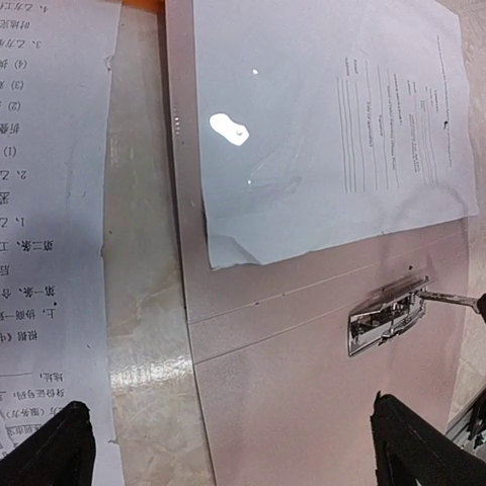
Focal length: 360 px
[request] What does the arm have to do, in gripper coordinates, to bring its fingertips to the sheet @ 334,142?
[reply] right 61 mm, up 54 mm and forward 136 mm
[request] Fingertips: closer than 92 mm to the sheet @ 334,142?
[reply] no
